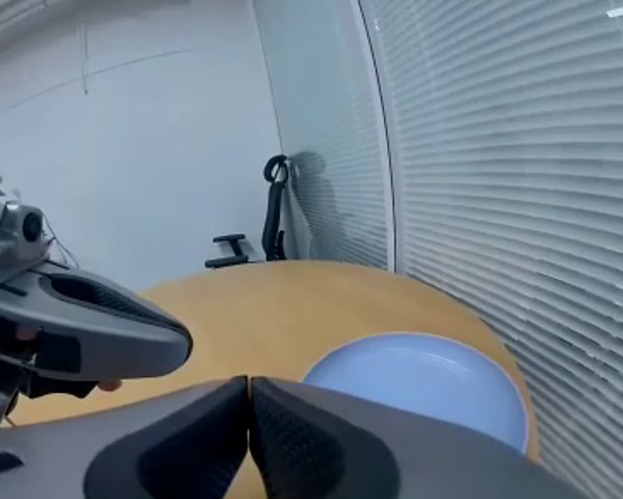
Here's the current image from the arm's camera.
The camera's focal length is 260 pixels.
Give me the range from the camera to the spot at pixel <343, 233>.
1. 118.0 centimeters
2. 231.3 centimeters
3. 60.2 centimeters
1. 118.0 centimeters
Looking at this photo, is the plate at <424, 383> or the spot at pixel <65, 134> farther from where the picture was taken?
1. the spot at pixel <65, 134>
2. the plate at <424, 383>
1. the spot at pixel <65, 134>
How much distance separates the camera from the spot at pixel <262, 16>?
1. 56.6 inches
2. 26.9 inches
1. 56.6 inches
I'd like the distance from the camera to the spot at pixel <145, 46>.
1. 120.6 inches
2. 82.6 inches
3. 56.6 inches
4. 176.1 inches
3. 56.6 inches
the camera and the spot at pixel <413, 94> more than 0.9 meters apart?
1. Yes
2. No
2. No
